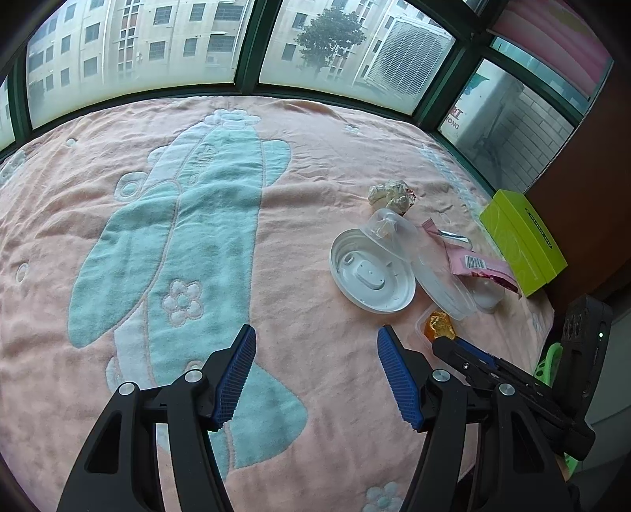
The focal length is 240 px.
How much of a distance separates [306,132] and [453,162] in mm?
476

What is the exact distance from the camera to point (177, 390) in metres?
0.06

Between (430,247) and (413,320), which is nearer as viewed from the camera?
(413,320)

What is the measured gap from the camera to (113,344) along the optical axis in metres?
0.13

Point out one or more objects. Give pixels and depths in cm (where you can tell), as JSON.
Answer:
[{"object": "green basket", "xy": [548, 362]}, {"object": "peel", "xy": [440, 325], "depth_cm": 20.1}]

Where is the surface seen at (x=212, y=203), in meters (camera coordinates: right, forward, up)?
(-0.108, 0.234, 0.068)

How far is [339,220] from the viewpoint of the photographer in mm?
278

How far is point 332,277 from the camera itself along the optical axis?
214mm

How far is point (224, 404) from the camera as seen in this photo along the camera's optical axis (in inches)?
2.72

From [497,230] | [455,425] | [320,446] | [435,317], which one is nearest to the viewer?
[455,425]

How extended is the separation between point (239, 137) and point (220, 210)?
16.7 cm

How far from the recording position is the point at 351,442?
0.489 ft

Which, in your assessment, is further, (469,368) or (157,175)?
(157,175)

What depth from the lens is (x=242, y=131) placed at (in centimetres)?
33.2

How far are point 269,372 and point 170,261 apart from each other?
127mm

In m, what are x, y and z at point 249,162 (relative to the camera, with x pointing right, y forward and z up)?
(-0.087, 0.292, 0.139)

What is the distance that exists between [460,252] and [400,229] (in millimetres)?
139

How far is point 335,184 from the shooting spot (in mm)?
308
